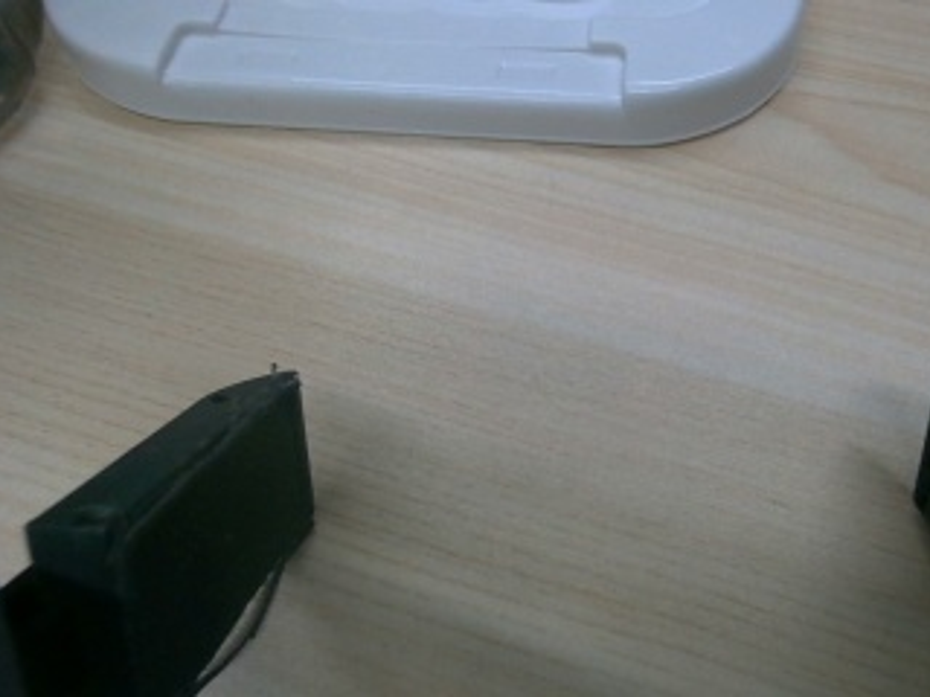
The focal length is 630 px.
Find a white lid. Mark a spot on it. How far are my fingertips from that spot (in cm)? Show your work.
Where the fingertips would meet: pixel (607, 385), depth ≈ 11.2 cm
White lid: pixel (422, 65), depth ≈ 12.8 cm
Ahead = object depth - fingertip depth = 12.8 - 11.2 = 1.6 cm
Right of the fingertips ≈ -3.6 cm
Down from the fingertips ≈ -6.4 cm
Straight-line distance = sqrt(ahead^2 + right^2 + down^2) = sqrt(1.6^2 + (-3.6)^2 + (-6.4)^2) = 7.5 cm
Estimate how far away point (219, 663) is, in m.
0.09
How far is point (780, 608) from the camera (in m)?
0.09
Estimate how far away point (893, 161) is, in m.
0.13
